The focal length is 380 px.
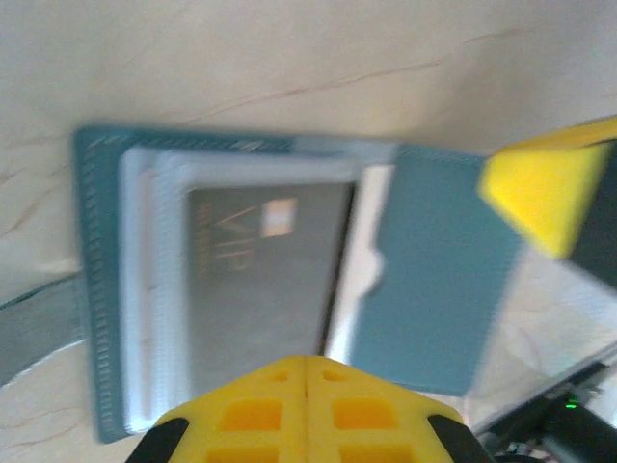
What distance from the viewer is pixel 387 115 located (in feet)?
0.44

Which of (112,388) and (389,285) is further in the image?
(389,285)

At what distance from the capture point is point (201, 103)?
0.10 metres

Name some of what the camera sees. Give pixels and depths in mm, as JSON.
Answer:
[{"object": "grey VIP credit card", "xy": [264, 279], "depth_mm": 124}]

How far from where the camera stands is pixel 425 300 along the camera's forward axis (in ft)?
0.49

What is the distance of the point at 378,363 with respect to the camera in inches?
6.17

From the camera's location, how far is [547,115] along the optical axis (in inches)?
7.11

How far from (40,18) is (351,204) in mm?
98

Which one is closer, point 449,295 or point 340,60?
point 340,60

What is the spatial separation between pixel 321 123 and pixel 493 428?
1.135 ft

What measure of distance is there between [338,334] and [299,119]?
0.287 ft

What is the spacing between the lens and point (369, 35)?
4.58 inches

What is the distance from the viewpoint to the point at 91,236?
0.10 meters

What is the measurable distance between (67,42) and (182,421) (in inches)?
3.20

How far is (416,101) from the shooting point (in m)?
0.14

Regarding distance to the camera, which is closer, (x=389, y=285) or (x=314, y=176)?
(x=314, y=176)

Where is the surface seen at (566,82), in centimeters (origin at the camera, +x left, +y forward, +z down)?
(-12.5, 17.7, -7.1)

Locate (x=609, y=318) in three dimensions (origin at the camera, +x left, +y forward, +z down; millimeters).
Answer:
(-312, 381, 87)
